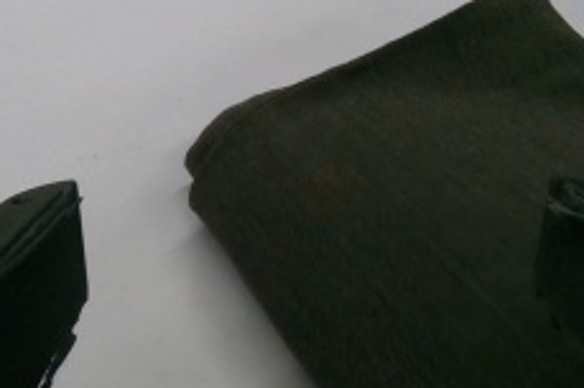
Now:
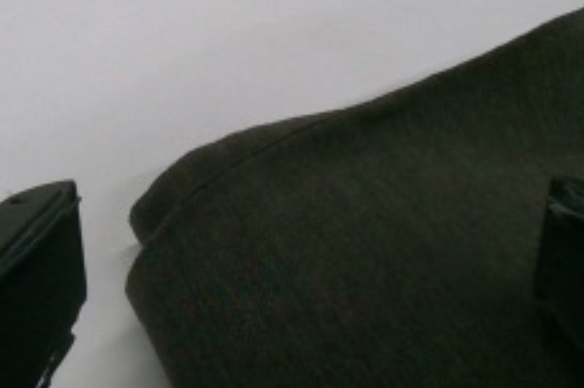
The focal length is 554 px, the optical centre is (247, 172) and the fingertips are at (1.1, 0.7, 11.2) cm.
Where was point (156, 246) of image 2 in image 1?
[211, 164]
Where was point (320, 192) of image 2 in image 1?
[315, 119]
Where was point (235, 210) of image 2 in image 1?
[261, 134]
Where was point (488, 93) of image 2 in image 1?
[429, 53]
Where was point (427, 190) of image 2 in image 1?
[387, 114]
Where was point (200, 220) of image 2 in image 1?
[237, 143]
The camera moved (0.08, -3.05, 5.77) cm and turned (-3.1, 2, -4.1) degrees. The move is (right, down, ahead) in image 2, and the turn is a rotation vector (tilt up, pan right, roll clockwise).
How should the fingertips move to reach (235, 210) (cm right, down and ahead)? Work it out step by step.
Same point in image 1: (261, 134)
Lens distortion: small
Corrected for the turn = (261, 134) rotated by (3.1, -2, 4.1) degrees = (245, 104)
Shift in y = 104 - 210 = -106 px
Pixels from centre = 104 - 172 = -68 px
Depth = (focal length * move down - pixels from centre * move ahead) / shift = (554 * (-3.05) - (-68) * 5.77) / (-106) = (-1689.7 - (-392.36)) / (-106) = -1297.34 / (-106) = 12.2 cm
Right of the camera = (x - centre x) * depth / focal length = (235 - 247) * 12.2 / 554 = -0.3 cm
Down from the camera = (y - centre y) * depth / focal length = (210 - 172) * 12.2 / 554 = 0.8 cm
Offset = (right, down, depth) - fingertips = (-0.3, 0.8, 12.2) - (1.1, 0.7, 11.2) = (-1.4, 0.1, 1.0) cm
Between the fingers? maybe
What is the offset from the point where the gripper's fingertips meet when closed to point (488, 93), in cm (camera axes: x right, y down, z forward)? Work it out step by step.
Same point in image 1: (429, 53)
Lens distortion: small
Corrected for the turn = (429, 53) rotated by (3.1, -2, 4.1) degrees = (419, 36)
Shift in x = 419 - 488 = -69 px
Pixels from centre = 419 - 247 = 172 px
Depth = (focal length * move right - pixels from centre * move ahead) / shift = (554 * 0.08 - 172 * 5.77) / (-69) = (44.32 - 992.44) / (-69) = -948.12 / (-69) = 13.7 cm
Right of the camera = (x - centre x) * depth / focal length = (488 - 247) * 13.7 / 554 = 6.0 cm
Down from the camera = (y - centre y) * depth / focal length = (93 - 172) * 13.7 / 554 = -2.0 cm
Offset = (right, down, depth) - fingertips = (6.0, -2.0, 13.7) - (1.1, 0.7, 11.2) = (4.9, -2.7, 2.5) cm
Between the fingers? no
